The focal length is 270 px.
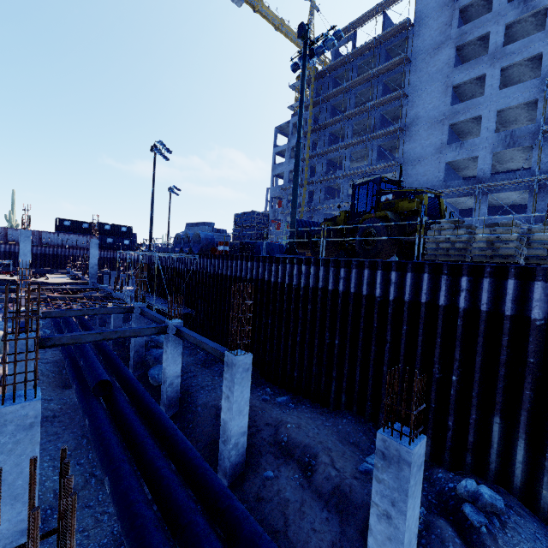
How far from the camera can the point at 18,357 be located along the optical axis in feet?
28.3

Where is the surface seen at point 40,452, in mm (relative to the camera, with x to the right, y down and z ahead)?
(-8649, 6617, 10156)

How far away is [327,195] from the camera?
38500 mm

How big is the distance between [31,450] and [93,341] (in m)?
5.59

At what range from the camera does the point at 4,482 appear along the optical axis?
16.1 feet

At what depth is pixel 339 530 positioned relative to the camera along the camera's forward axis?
6602 millimetres

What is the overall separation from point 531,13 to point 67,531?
4190 cm

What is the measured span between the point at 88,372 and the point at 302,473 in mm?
9473

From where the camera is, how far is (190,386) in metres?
13.8

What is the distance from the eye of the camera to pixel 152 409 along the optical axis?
33.1 ft

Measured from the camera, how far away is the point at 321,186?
136 ft

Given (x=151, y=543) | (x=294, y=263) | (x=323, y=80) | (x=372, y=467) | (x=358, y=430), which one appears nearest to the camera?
(x=151, y=543)

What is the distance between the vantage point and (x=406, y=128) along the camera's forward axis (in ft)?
106

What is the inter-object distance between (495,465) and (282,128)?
53311 mm

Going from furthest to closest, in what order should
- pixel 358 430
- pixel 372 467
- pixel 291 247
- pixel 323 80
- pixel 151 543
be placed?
pixel 323 80 > pixel 291 247 > pixel 358 430 > pixel 372 467 > pixel 151 543

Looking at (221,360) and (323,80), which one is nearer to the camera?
(221,360)

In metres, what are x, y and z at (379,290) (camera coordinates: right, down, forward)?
(3.68, 0.58, 9.53)

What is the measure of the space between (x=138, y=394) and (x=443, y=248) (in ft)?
41.8

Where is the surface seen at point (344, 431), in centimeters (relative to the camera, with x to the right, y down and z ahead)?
(242, 541, 938)

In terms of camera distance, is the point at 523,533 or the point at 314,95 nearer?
the point at 523,533

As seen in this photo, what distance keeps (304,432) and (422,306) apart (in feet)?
18.9

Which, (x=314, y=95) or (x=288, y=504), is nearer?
(x=288, y=504)

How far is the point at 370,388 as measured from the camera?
968cm
